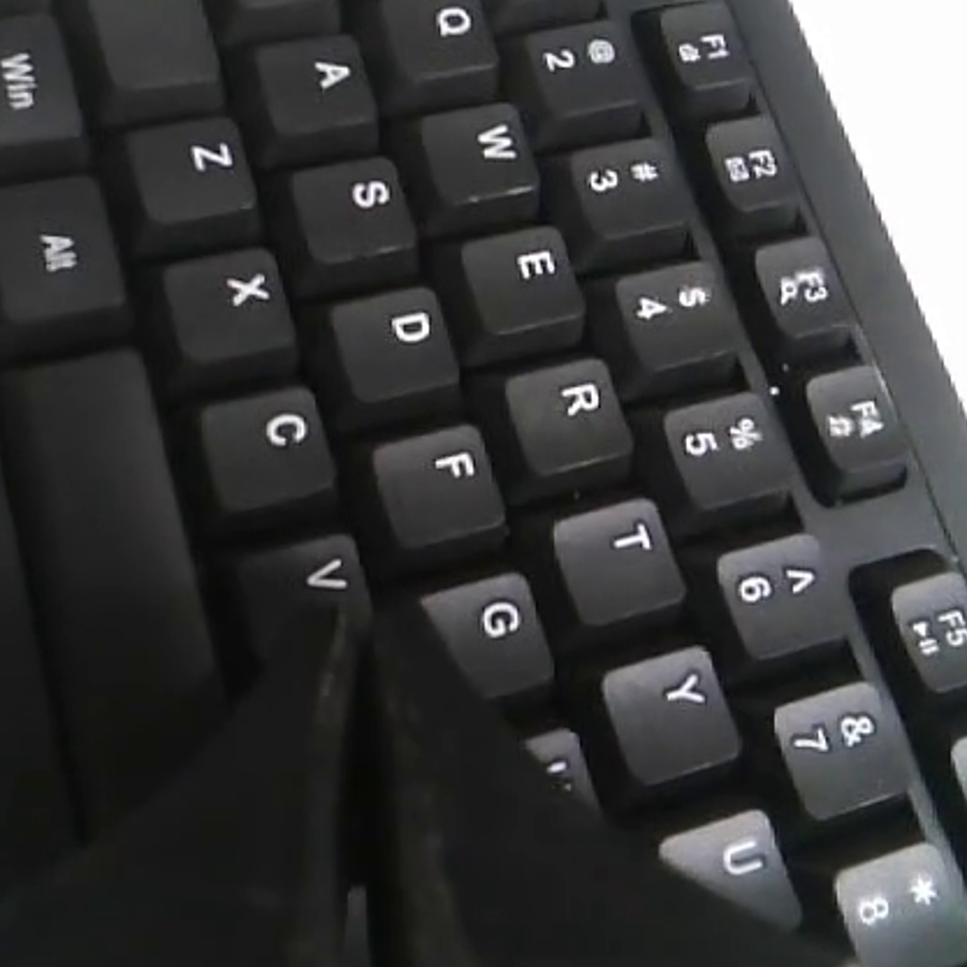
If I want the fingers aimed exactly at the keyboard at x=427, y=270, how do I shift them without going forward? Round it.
0.01 meters right; 0.04 meters up
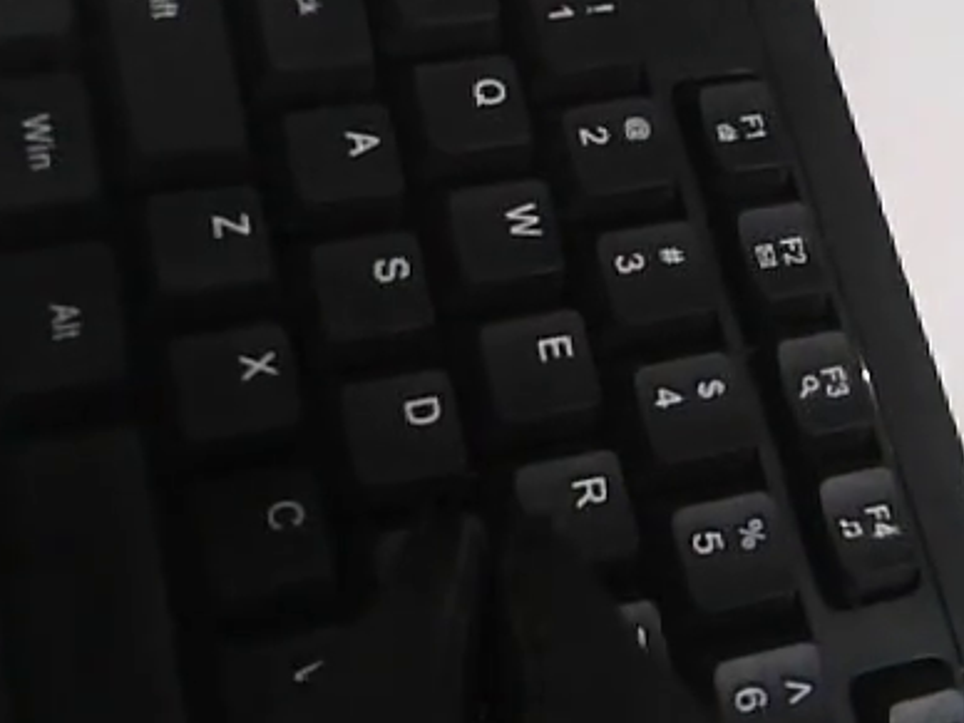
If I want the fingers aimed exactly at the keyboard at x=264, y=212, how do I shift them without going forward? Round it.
0.03 meters left; 0.03 meters up
